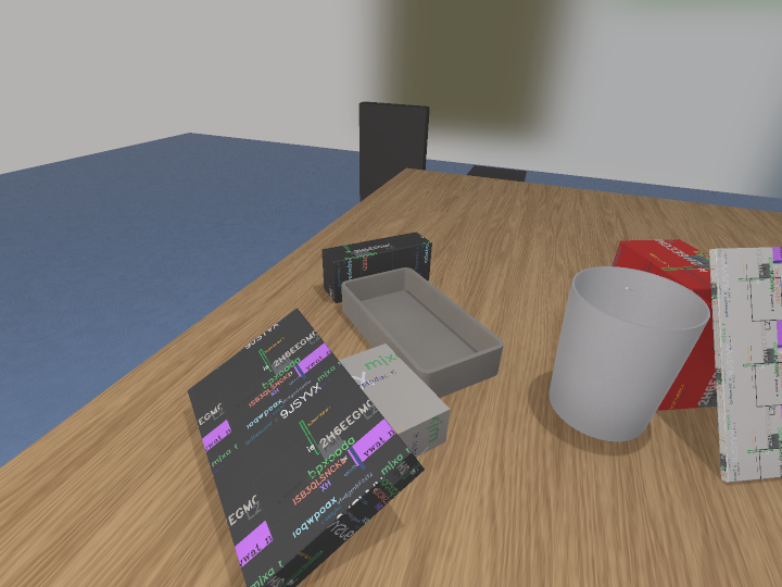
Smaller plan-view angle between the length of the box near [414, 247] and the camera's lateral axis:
28°
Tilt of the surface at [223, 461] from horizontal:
27°
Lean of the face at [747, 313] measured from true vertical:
32°
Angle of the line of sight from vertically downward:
60°
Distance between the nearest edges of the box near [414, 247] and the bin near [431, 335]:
0.7 cm
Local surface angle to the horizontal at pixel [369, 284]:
89°
